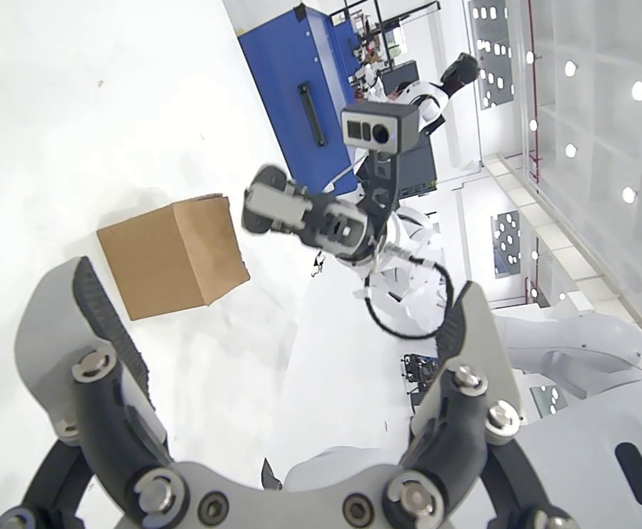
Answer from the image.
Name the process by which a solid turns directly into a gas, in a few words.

It is called sublimation.

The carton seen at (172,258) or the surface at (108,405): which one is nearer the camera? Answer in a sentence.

Of the two, the carton seen at (172,258) and the surface at (108,405), the one nearest the camera is the surface at (108,405).

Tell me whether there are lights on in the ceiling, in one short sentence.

Yes, several ceiling lights are on.

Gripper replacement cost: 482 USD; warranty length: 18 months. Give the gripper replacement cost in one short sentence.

The gripper replacement costs 482 USD.

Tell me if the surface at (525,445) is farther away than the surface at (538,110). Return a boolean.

false

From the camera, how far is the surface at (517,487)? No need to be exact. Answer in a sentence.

The camera depth at the surface at (517,487) is 7 cm.

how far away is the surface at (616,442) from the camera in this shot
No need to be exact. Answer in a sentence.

From the lens, the surface at (616,442) is about 40 cm away.

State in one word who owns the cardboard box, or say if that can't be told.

Unknown

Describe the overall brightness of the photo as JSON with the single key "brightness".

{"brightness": "bright"}

